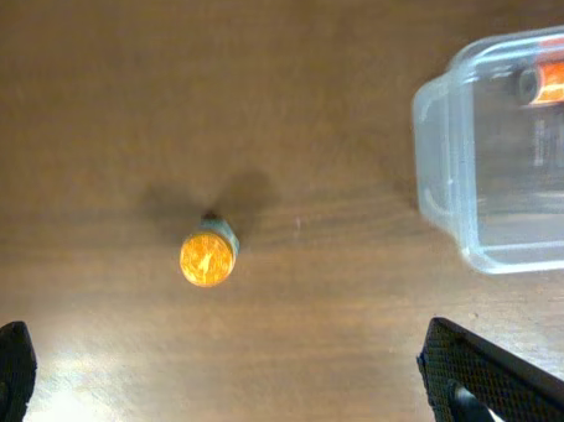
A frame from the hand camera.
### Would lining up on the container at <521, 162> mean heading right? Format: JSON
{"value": true}

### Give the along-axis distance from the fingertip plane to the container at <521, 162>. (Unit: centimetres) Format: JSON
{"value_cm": 22.3}

